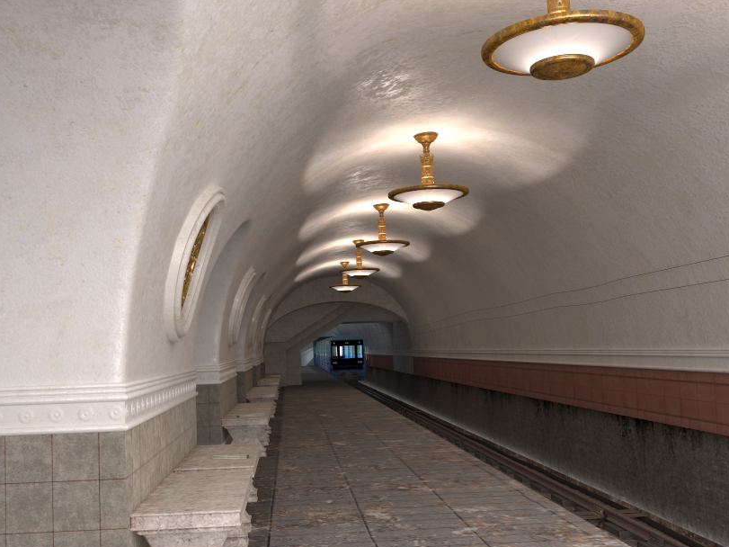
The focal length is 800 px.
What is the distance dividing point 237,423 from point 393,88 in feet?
15.9

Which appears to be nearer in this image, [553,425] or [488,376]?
[553,425]

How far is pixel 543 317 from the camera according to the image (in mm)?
14486

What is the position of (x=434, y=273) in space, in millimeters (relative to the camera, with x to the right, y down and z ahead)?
(1806, 16, 20733)

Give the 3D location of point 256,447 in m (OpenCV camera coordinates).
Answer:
(-0.98, 1.58, 7.16)

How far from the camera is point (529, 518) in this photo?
623 cm

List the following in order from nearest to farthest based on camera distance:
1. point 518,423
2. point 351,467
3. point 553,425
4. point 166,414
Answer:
point 166,414, point 351,467, point 553,425, point 518,423

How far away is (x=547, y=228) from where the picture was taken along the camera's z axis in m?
12.2

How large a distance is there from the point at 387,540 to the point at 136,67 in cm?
366

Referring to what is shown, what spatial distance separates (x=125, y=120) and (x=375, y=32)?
2.78 m

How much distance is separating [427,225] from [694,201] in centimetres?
827

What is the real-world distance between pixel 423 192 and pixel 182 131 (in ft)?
18.3

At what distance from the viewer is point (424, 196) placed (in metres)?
9.76

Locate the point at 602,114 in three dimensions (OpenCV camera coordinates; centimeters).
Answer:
(241, -160, 826)

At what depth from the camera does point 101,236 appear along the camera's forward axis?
4.24 m

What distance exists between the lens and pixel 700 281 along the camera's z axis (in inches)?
353

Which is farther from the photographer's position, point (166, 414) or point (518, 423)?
point (518, 423)

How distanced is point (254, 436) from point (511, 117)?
5.11 meters

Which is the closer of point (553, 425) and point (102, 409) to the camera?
point (102, 409)

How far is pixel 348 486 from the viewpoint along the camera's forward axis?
311 inches

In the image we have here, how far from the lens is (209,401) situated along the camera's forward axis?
10.2 metres

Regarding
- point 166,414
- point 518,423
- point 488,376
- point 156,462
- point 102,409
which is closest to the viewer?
point 102,409

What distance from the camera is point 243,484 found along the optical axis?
5.18m
